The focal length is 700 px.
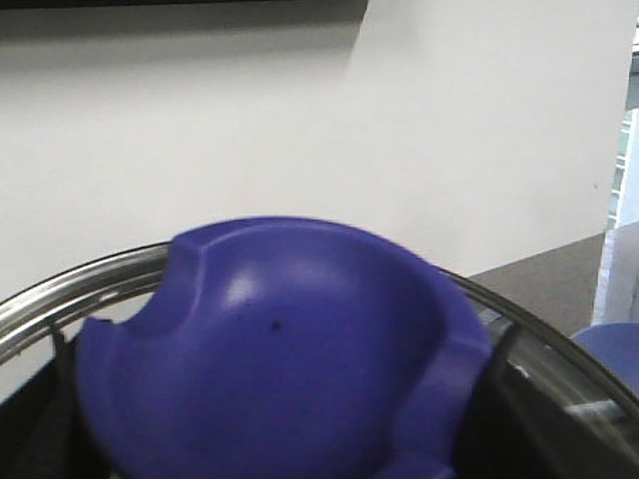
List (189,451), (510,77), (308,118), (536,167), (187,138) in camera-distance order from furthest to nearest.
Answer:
(536,167), (510,77), (308,118), (187,138), (189,451)

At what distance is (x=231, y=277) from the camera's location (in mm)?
118

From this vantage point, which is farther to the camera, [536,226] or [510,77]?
[536,226]

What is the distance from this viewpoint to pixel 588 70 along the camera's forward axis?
0.76 metres

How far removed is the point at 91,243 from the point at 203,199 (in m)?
0.09

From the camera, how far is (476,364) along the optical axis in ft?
0.34

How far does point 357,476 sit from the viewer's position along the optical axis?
98 millimetres

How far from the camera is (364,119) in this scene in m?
0.61

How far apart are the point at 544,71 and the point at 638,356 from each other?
1.002ft

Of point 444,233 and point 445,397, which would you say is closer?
point 445,397

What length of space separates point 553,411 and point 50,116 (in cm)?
42.8

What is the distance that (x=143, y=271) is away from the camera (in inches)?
7.66

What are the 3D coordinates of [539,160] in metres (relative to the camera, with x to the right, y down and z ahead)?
(0.235, -0.085, 0.760)

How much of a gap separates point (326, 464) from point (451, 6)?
22.98 inches

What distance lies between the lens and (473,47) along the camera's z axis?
2.137 feet

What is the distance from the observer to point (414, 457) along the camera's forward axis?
99mm

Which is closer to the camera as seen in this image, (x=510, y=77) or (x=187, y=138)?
(x=187, y=138)

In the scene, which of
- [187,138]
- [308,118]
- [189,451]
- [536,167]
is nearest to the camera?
[189,451]

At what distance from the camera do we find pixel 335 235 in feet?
0.41

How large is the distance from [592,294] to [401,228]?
20.9cm

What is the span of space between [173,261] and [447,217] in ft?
2.00

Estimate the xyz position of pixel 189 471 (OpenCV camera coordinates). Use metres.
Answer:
(-0.017, 0.030, 0.095)

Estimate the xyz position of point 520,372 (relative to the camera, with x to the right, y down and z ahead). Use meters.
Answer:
(0.028, 0.018, 0.102)
